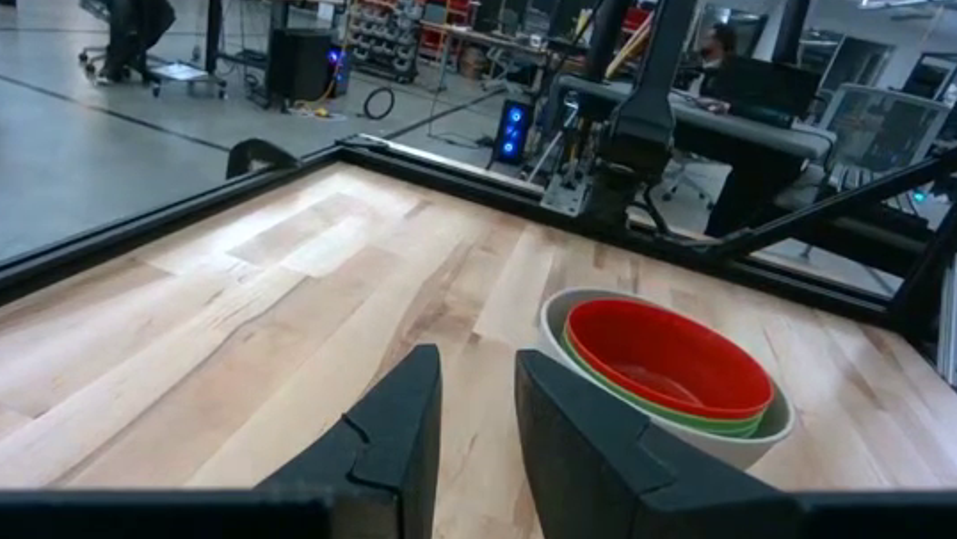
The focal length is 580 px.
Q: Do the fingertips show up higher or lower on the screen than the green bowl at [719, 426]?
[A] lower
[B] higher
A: B
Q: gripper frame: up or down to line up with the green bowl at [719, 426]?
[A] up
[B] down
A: B
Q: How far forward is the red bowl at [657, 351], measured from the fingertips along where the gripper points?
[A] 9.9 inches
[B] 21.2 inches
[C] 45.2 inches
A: A
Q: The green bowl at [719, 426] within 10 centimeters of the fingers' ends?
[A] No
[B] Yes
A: A
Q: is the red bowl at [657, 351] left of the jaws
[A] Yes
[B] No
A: B
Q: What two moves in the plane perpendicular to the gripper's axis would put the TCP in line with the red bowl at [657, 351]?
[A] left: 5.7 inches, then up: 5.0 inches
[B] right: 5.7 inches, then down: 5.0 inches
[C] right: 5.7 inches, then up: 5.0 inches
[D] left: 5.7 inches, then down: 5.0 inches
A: B
